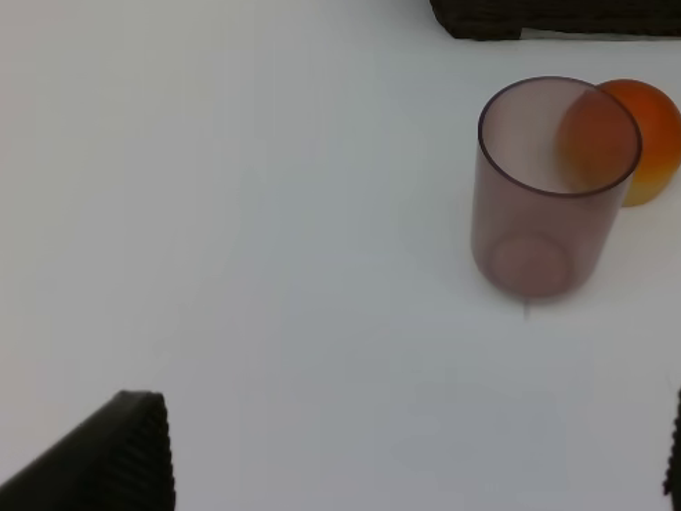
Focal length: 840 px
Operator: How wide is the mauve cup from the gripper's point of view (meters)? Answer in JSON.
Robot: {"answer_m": 0.064}
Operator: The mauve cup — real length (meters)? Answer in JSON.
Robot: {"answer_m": 0.105}
